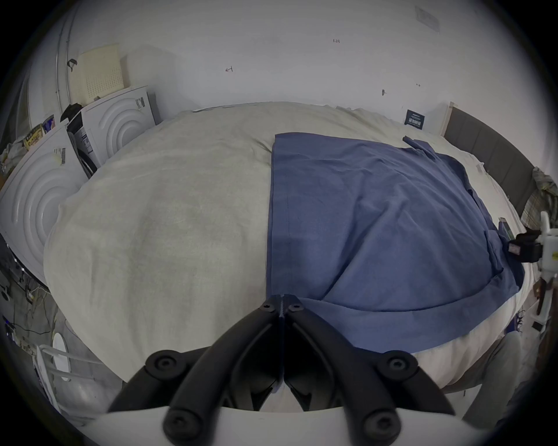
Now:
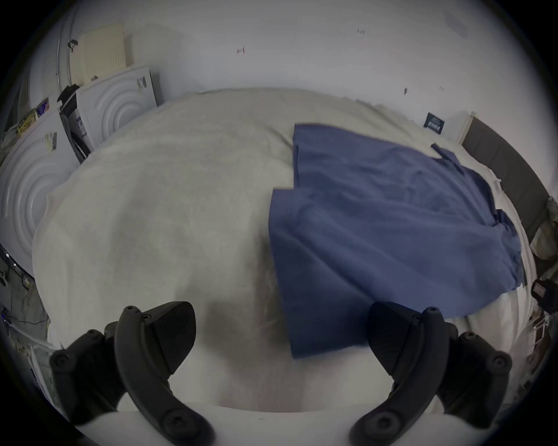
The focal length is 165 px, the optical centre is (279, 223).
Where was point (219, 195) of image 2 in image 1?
[219, 188]
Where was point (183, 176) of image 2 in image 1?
[192, 178]
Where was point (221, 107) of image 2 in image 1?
[215, 124]
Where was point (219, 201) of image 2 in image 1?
[220, 191]
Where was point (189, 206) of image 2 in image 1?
[198, 196]
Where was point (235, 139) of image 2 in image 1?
[229, 150]
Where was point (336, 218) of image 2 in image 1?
[300, 195]
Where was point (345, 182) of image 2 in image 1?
[310, 173]
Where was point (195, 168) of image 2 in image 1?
[200, 172]
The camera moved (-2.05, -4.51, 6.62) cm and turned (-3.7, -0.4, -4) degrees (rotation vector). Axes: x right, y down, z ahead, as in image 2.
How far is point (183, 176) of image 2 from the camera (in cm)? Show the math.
Same point in image 1: (192, 178)
Lens distortion: too large to triangulate
Depth ≈ 18.4 cm
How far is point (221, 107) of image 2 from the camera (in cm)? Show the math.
Same point in image 1: (215, 124)
Lens distortion: too large to triangulate
Depth ≈ 39.1 cm
